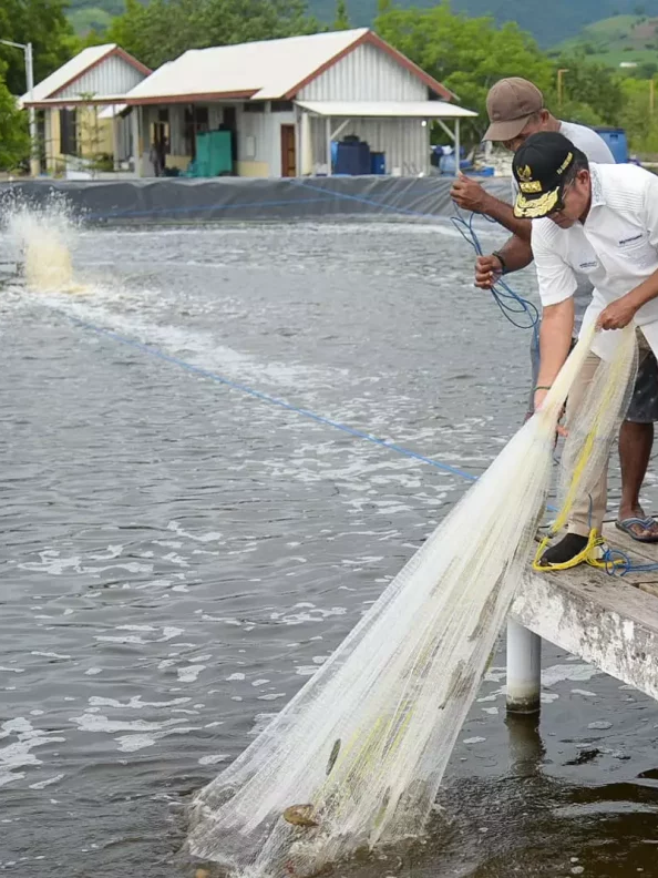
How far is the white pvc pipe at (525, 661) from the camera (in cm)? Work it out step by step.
Endpoints: (521, 625), (521, 713)
Physical span ≈ 33.5 cm
Apparent span = 713 − 625 = 88 px
Focal length ≈ 1590 px
Distance = focal length × physical span / apparent span = 1590 × 33.5 / 88 = 605.3 cm
